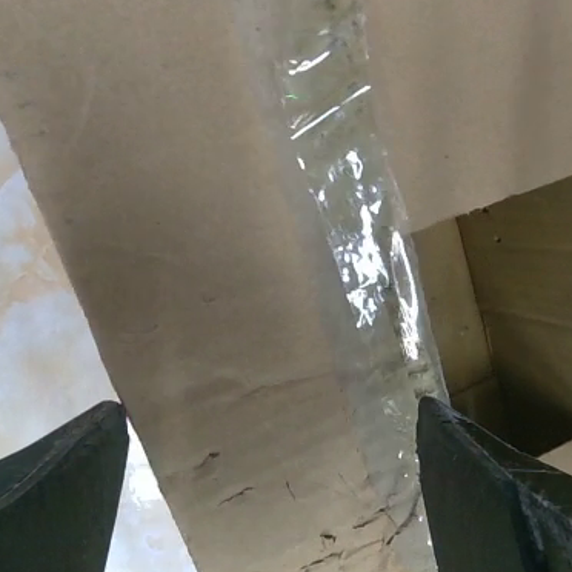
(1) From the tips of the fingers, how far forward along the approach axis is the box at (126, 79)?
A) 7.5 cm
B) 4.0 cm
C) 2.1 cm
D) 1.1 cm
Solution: B
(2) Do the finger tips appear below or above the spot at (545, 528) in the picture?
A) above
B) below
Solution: A
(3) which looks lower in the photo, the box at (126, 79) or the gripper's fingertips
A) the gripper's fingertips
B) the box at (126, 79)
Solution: A
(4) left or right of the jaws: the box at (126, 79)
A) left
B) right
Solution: A
